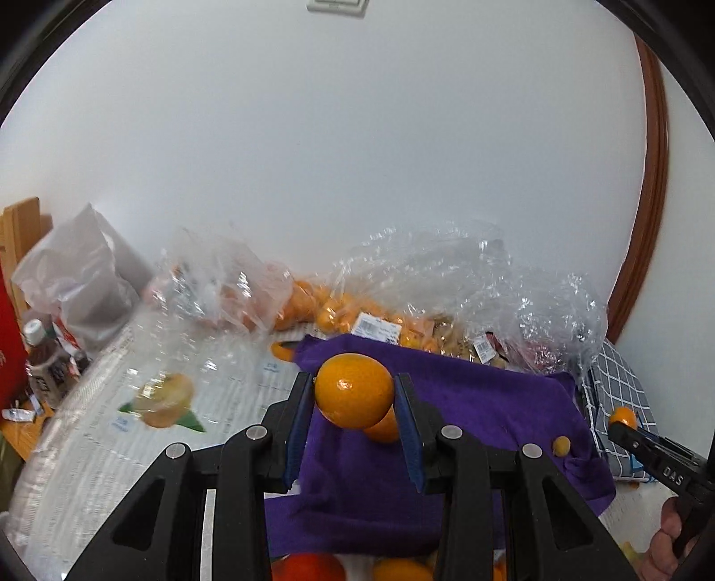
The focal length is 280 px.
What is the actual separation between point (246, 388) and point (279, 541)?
155 millimetres

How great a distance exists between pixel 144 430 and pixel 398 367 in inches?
10.58

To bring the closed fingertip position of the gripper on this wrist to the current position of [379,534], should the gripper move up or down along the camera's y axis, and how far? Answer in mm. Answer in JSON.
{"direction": "down", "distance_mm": 104}

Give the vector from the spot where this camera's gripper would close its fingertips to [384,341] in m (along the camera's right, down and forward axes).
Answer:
(0.037, 0.004, 0.210)

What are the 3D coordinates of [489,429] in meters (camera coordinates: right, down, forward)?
(0.151, 0.133, 0.260)

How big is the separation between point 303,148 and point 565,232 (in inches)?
19.97

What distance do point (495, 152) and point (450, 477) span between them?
0.466 m

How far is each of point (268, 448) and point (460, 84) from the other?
49.4cm

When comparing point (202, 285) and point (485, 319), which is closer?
point (202, 285)

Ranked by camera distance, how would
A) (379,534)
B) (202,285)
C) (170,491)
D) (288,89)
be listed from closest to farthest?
1. (170,491)
2. (379,534)
3. (202,285)
4. (288,89)

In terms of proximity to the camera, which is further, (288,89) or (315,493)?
(288,89)

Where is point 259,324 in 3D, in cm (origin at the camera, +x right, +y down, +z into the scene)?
(-10.6, 1.6, 29.3)

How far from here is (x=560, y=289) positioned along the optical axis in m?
0.302

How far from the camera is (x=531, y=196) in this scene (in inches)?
15.18

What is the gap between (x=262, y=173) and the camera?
0.356 metres

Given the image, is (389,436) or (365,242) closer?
(389,436)

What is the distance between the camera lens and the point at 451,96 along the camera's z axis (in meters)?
0.310

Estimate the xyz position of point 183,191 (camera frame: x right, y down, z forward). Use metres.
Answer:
(-0.277, -0.192, 0.353)

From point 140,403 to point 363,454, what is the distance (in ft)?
0.671

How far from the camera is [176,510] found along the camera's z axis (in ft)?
0.140

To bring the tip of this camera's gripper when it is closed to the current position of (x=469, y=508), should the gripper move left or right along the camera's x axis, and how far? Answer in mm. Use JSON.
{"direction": "right", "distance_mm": 27}

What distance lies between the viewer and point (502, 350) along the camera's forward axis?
353 mm

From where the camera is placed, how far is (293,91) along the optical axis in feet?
0.987

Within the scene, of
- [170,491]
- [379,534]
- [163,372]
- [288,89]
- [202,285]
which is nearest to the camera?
[170,491]

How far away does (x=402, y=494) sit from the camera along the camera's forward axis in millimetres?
182

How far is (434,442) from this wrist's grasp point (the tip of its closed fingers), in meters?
0.062

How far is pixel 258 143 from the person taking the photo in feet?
1.098
